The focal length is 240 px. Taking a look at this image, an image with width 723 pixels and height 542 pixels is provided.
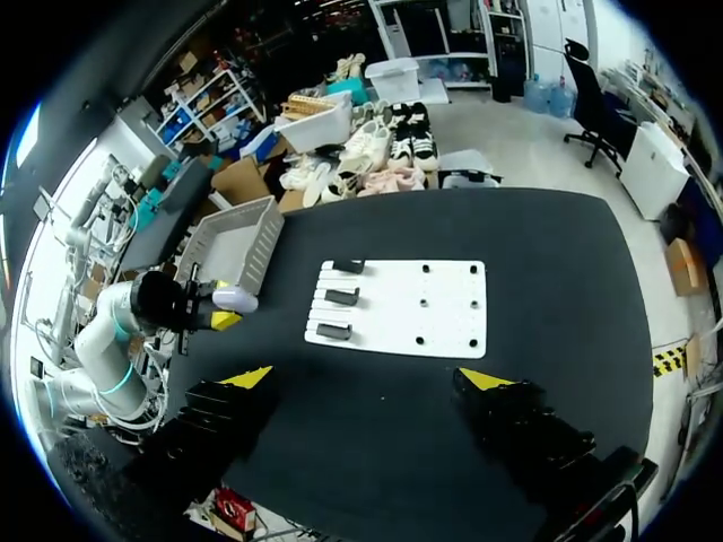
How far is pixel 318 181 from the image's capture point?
94.7cm

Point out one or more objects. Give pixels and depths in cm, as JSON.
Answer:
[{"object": "case", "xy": [235, 298], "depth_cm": 23.5}, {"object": "board", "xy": [435, 311], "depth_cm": 35.6}, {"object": "basket", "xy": [232, 242], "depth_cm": 62.9}]

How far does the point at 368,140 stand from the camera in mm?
905

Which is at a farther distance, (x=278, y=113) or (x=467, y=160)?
(x=278, y=113)

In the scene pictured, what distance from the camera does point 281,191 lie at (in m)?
1.564

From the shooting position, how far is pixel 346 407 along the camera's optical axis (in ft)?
1.117

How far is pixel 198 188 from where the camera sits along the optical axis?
3.533 ft

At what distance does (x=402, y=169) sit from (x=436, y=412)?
0.771 m

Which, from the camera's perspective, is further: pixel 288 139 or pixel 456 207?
pixel 288 139

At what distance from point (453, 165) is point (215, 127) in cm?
345.0

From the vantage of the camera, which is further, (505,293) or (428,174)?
(428,174)

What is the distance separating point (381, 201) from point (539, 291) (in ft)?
1.210

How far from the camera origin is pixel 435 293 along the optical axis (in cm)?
36.9

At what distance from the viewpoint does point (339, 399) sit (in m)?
0.349

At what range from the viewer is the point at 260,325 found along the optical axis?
460 mm

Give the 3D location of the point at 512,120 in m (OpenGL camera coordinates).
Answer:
(1.436, 1.612, -1.606)

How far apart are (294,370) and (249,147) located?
2276mm

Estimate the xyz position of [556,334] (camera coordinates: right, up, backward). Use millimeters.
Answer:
(296, -80, -280)
